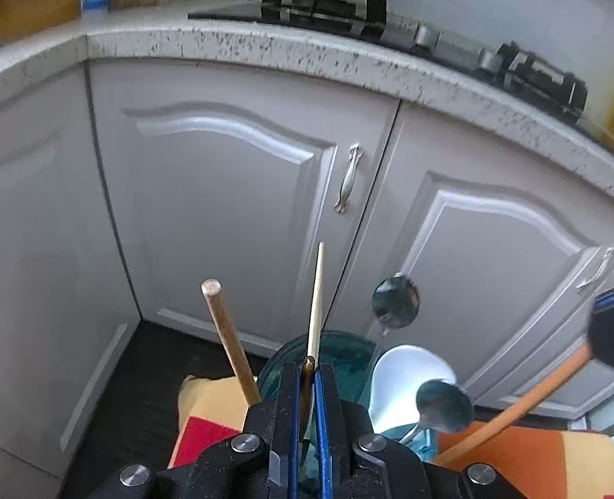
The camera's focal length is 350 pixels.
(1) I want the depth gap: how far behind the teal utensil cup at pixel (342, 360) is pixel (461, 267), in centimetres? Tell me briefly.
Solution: Just about 29.9 cm.
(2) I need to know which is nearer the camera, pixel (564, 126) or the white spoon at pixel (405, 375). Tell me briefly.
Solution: Closer: the white spoon at pixel (405, 375)
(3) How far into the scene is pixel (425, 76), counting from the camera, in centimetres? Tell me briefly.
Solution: It's about 33.8 cm away.
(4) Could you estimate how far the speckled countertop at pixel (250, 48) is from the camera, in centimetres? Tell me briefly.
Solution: Somewhere near 35.5 cm.
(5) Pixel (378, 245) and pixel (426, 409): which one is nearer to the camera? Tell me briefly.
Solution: Pretty sure it's pixel (426, 409).
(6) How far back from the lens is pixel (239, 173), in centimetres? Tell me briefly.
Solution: 50.2 cm.
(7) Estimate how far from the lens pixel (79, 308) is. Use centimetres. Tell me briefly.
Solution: Its depth is about 56.5 cm.
